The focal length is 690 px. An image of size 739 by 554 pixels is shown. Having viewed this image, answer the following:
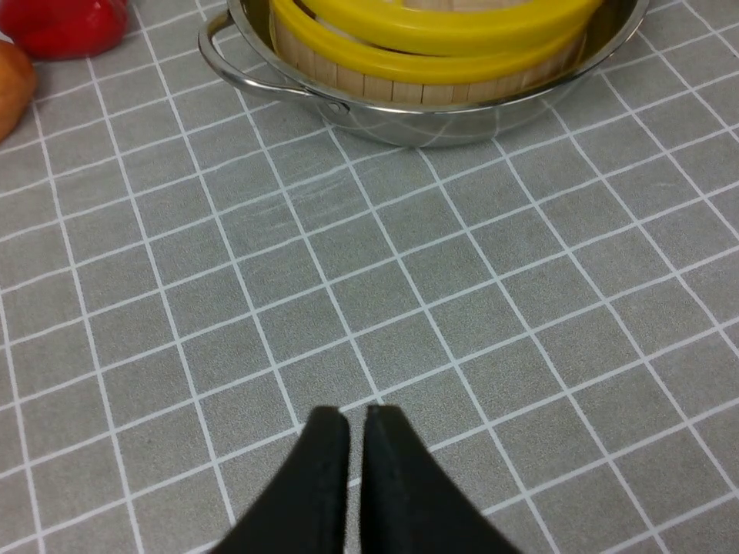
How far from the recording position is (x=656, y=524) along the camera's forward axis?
34.3cm

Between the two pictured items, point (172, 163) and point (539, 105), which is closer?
point (539, 105)

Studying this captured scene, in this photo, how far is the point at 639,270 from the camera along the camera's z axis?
1.367 feet

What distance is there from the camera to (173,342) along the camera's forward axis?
40.1 cm

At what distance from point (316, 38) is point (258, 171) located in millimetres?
99

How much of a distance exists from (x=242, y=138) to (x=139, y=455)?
0.227 metres

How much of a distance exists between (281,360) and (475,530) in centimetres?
32.1

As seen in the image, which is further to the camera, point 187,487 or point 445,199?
point 445,199

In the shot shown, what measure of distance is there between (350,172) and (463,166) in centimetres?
7.4

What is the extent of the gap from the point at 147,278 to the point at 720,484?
13.19 inches

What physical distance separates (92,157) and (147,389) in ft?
0.611

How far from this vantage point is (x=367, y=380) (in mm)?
385

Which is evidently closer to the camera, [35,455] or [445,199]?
[35,455]

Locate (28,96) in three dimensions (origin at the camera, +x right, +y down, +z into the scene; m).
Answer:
(-0.241, -0.128, 0.486)

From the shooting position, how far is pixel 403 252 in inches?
16.85

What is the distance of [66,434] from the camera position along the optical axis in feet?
1.223

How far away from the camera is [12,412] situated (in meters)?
0.380

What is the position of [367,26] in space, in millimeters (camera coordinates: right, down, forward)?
(-1, -139, 389)

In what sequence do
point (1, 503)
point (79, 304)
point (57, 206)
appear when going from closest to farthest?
point (1, 503) < point (79, 304) < point (57, 206)

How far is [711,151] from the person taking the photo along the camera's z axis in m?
0.461

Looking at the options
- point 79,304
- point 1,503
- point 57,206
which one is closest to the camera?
point 1,503

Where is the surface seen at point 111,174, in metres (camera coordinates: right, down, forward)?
(-0.176, -0.070, 0.470)

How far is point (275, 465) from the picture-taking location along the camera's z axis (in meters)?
0.361
